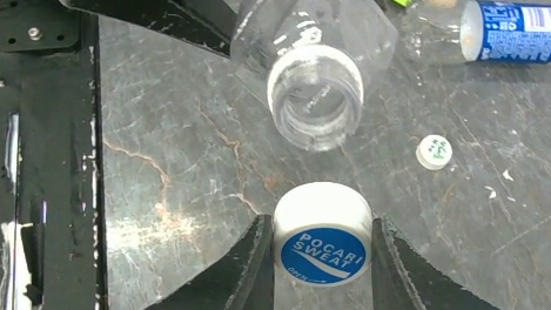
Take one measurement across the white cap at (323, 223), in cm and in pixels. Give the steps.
Real span ≈ 3.0 cm
Edge pixels: (323, 182), (323, 285)
Apparent span = 285 - 182 = 103 px
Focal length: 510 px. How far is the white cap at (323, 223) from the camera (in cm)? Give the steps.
Distance = focal length · real span / apparent span = 510 · 3.0 / 103 = 14.9 cm
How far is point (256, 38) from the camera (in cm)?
18.7
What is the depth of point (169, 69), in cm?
46.0
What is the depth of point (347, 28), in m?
0.174
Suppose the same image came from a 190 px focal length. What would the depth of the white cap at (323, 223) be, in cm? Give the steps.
Distance = focal length · real span / apparent span = 190 · 3.0 / 103 = 5.5 cm
